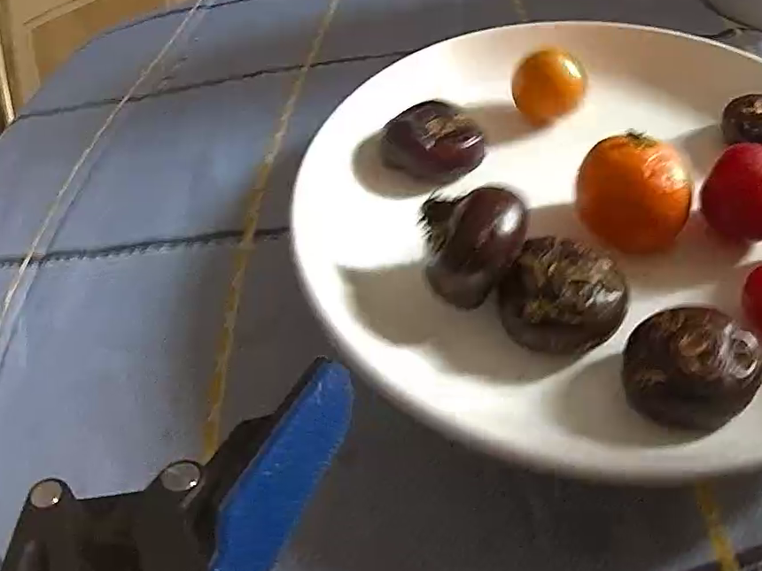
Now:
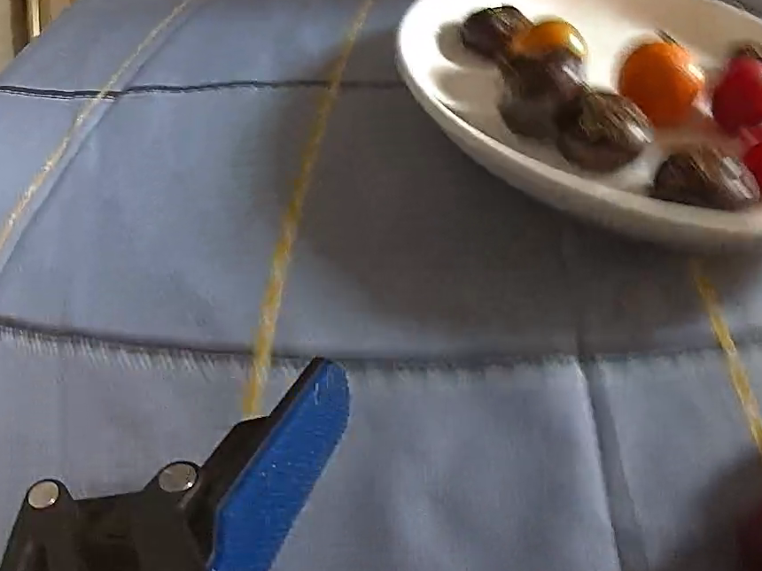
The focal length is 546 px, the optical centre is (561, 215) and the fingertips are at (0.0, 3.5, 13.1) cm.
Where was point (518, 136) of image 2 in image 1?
[449, 311]
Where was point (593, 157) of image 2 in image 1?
[545, 341]
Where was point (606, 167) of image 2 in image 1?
[564, 351]
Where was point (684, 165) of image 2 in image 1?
[662, 351]
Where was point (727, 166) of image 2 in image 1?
[721, 336]
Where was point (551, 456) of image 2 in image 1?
out of view
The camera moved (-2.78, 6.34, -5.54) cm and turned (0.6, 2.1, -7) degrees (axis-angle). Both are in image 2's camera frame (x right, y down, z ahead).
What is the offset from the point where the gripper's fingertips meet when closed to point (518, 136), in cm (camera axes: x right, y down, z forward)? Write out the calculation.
In image 1: (449, 311)
Lens distortion: small
Without the rotation = (449, 311) rotated by (-0.6, -2.1, 7) degrees = (416, 302)
Shift in y = 302 − 136 = 166 px
Pixels from centre = 302 − 215 = 87 px
Depth = (focal length × move down − pixels from centre × move ahead) ÷ shift = (546 × 6.34 − 87 × (-5.54)) ÷ 166 = (3461.64 − (-481.98)) ÷ 166 = 3943.62 ÷ 166 = 23.8 cm
Right of the camera = (x − centre x) × depth ÷ focal length = (518 − 561) × 23.8 ÷ 546 = -1.9 cm
Down from the camera = (y − centre y) × depth ÷ focal length = (136 − 215) × 23.8 ÷ 546 = -3.4 cm
From the fingertips = (right, down, depth) − fingertips = (-1.9, -3.4, 23.8) − (0.0, 3.5, 13.1) = (-1.9, -6.9, 10.7) cm
Between the fingers? no
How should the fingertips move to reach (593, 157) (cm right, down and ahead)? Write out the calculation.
In image 1: (545, 341)
Lens distortion: small
Without the rotation = (545, 341) rotated by (-0.6, -2.1, 7) degrees = (509, 343)
Shift in y = 343 − 157 = 186 px
Pixels from centre = 343 − 215 = 128 px
Depth = (focal length × move down − pixels from centre × move ahead) ÷ shift = (546 × 6.34 − 128 × (-5.54)) ÷ 186 = (3461.64 − (-709.12)) ÷ 186 = 4170.76 ÷ 186 = 22.4 cm
Right of the camera = (x − centre x) × depth ÷ focal length = (593 − 561) × 22.4 ÷ 546 = 1.3 cm
Down from the camera = (y − centre y) × depth ÷ focal length = (157 − 215) × 22.4 ÷ 546 = -2.4 cm
From the fingertips = (right, down, depth) − fingertips = (1.3, -2.4, 22.4) − (0.0, 3.5, 13.1) = (1.3, -5.9, 9.3) cm
Between the fingers? no
